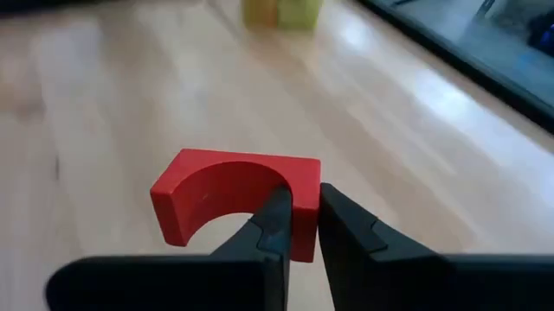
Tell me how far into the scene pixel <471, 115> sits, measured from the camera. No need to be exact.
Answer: 34cm.
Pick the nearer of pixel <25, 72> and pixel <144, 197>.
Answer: Pixel <144, 197>.
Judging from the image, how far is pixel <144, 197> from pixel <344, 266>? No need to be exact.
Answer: 21cm.
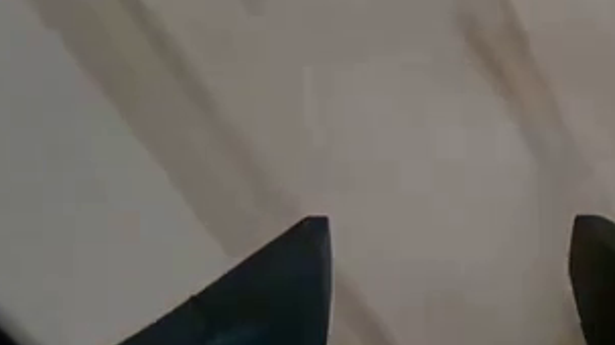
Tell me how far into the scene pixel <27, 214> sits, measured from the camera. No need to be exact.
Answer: 21cm.
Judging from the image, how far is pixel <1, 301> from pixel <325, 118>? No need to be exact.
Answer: 12cm.
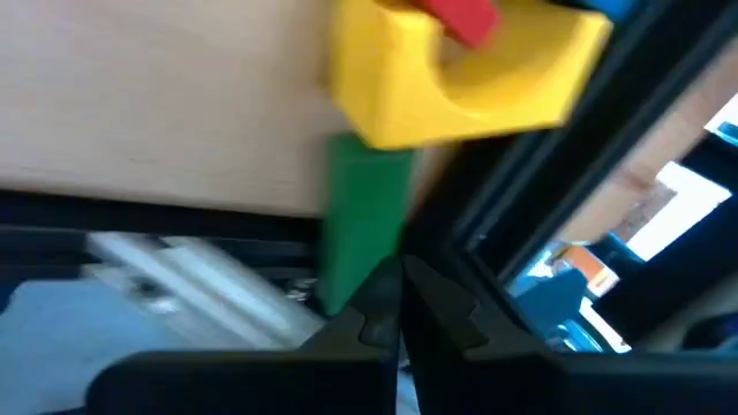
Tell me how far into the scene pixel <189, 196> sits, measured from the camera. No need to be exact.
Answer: 11cm.
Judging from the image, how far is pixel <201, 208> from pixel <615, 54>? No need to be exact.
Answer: 15cm.
